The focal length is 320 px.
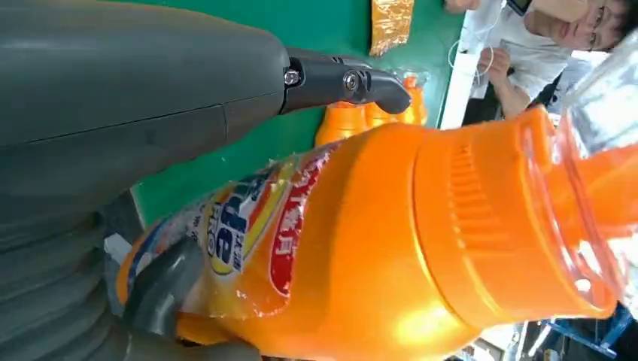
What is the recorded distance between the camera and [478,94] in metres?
0.953

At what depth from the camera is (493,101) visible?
0.966 m

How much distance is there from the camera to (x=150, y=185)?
26.1 centimetres

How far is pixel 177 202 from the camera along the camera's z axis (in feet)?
0.936
